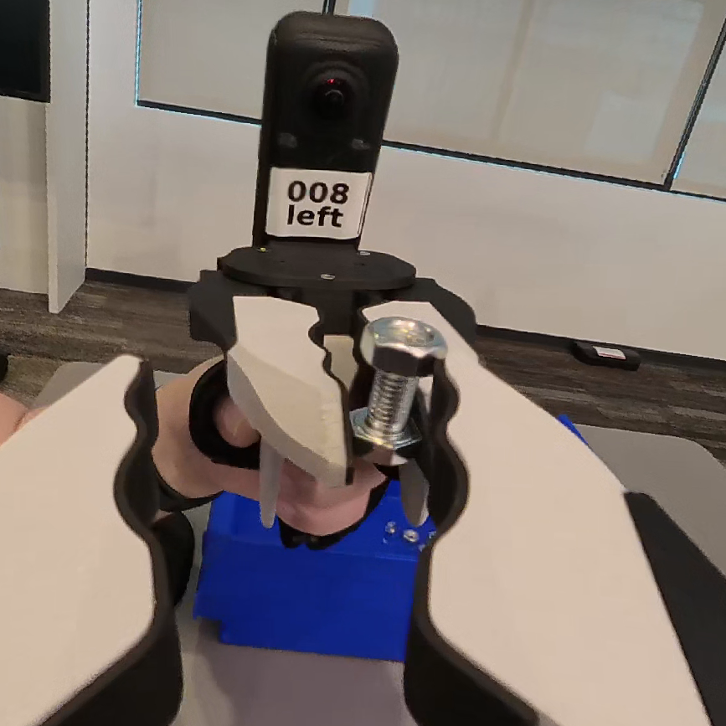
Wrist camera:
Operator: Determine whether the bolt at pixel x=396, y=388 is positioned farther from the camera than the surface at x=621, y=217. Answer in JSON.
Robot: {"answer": false}
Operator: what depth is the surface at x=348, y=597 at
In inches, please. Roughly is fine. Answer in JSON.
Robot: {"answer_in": 16}
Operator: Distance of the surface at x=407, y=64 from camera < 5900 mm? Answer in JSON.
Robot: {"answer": true}
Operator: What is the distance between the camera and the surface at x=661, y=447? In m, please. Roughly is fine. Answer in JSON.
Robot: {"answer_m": 0.82}
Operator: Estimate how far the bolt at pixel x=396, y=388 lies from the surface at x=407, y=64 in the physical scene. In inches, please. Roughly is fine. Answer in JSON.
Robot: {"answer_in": 112}
